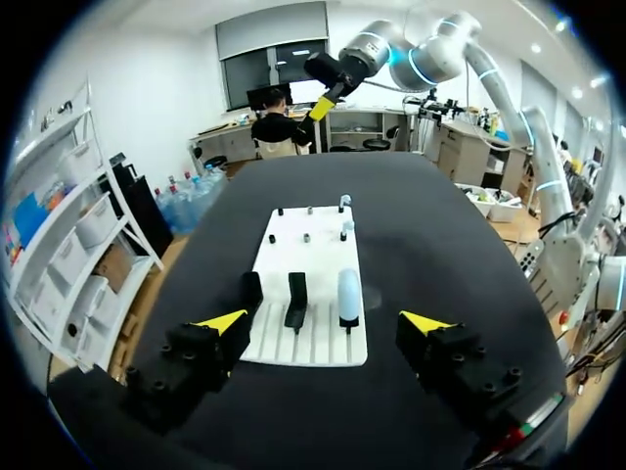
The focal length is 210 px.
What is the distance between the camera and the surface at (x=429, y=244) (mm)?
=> 322 millimetres or so.
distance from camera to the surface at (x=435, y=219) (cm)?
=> 37.1 centimetres.
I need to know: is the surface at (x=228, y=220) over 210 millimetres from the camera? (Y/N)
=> Y
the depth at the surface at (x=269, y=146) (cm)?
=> 154.1 centimetres or so.
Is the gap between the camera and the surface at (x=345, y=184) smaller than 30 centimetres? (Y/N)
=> N
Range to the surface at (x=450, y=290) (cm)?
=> Around 24.9 centimetres.
